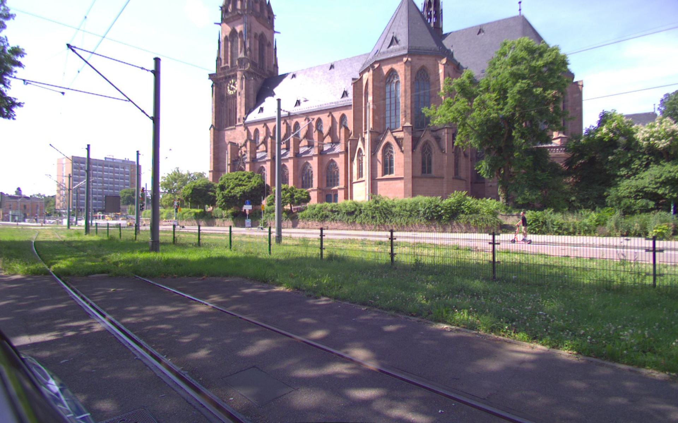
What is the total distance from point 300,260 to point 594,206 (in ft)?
98.4

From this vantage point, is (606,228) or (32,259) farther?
(606,228)

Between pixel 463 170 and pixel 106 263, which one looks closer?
pixel 106 263

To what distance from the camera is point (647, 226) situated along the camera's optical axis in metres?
24.5

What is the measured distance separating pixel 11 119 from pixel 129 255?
13.8 m

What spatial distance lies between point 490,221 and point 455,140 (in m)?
16.6

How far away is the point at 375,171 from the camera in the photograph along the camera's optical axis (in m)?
42.7

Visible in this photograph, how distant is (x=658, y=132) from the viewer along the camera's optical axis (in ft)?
77.5

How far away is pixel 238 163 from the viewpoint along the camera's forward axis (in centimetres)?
6919

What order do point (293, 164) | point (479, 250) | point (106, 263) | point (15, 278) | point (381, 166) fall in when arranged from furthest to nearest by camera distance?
point (293, 164) → point (381, 166) → point (479, 250) → point (106, 263) → point (15, 278)

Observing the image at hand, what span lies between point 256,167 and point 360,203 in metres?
34.6

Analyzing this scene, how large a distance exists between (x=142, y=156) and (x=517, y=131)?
108ft

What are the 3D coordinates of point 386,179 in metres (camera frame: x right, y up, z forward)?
(6.28, 3.57, 41.91)

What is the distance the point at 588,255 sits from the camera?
47.1 feet

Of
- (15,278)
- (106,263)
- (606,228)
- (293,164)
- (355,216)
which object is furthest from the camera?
(293,164)

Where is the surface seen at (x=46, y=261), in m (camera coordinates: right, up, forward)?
(-9.59, -1.65, 11.78)

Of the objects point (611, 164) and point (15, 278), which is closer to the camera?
point (15, 278)

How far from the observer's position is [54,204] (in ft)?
220

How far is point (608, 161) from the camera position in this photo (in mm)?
29401

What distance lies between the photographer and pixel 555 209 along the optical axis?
1221 inches

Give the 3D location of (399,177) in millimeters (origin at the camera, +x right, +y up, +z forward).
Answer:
(7742, 3787, 41174)

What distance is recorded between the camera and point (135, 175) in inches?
1226

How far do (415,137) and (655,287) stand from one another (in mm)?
36663
